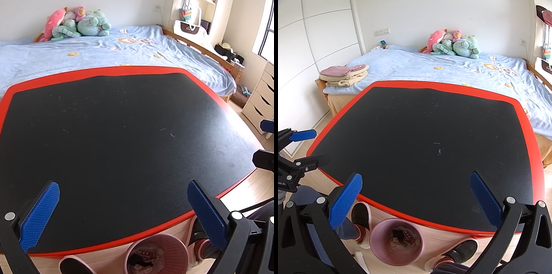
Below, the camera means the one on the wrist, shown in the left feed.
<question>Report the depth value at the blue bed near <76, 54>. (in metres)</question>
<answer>about 0.761 metres</answer>
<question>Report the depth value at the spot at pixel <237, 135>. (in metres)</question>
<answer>about 0.380 metres</answer>
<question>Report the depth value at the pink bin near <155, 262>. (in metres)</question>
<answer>about 0.481 metres</answer>
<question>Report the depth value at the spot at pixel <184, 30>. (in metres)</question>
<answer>about 1.369 metres</answer>
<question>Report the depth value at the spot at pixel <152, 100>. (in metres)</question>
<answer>about 0.416 metres</answer>
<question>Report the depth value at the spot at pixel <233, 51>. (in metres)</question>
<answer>about 1.675 metres</answer>
